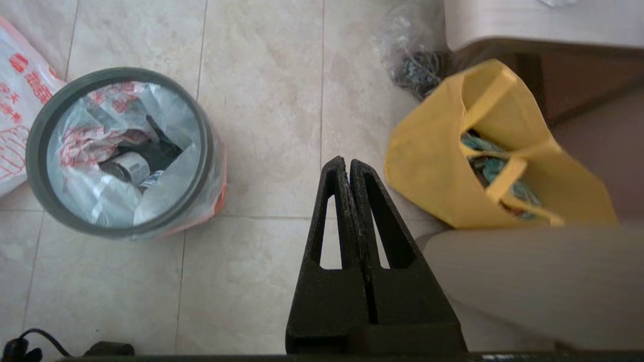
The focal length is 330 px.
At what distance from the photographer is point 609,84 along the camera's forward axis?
25.21 inches

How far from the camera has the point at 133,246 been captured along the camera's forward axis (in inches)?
28.18

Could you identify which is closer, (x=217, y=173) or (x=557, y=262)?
(x=557, y=262)

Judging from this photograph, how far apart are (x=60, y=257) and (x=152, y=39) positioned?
0.545m

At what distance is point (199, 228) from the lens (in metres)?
0.739

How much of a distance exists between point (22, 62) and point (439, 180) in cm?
95.6

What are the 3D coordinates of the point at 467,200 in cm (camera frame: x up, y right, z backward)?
(-2.9, 24.4, -53.9)

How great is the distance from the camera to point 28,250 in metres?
0.696

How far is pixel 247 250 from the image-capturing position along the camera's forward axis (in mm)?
741

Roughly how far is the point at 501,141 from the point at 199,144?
0.516m

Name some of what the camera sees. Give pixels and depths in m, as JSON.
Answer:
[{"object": "bin", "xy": [45, 125], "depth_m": 0.471}]

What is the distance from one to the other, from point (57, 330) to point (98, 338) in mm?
88

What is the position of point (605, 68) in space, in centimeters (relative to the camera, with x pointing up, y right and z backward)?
(22.7, 56.5, -63.6)

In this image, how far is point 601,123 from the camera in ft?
2.182

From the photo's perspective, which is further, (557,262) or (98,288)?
(98,288)

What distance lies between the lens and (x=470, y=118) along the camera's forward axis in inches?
20.71

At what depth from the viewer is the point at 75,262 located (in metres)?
0.700
